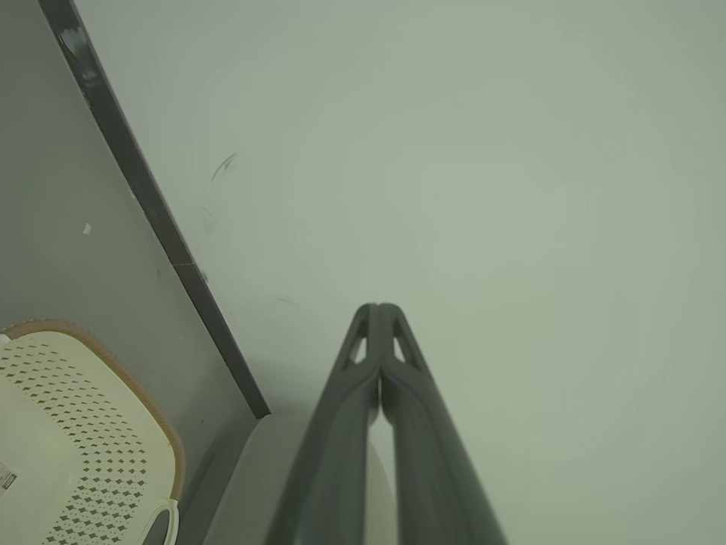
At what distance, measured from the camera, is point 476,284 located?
1.866ft

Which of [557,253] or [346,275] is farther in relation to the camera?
[346,275]

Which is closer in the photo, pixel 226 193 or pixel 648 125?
pixel 648 125

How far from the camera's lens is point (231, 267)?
63.0 cm

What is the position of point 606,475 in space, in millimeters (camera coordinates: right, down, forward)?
(535, 450, 772)

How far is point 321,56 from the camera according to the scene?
425 mm

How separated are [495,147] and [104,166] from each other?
533mm

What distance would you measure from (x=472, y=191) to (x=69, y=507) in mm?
623

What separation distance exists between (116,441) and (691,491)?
110.1 cm

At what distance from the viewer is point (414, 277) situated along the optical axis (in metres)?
0.580

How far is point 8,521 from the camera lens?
0.382 m

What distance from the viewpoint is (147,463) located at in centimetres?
43.9

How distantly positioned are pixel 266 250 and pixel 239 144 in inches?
6.66

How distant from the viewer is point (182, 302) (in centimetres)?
65.4

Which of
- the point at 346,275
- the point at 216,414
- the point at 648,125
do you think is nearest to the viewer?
the point at 648,125

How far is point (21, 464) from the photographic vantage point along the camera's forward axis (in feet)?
1.316

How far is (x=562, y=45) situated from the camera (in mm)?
374

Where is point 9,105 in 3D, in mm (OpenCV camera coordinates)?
(-392, -185, 401)

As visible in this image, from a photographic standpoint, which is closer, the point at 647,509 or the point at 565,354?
the point at 565,354

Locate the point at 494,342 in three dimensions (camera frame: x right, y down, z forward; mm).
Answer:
(227, 122, 628)

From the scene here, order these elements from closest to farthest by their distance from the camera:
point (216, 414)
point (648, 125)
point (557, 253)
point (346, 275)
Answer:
point (648, 125)
point (557, 253)
point (346, 275)
point (216, 414)

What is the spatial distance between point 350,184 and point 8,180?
38.7cm

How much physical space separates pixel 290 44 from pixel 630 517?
1218 millimetres
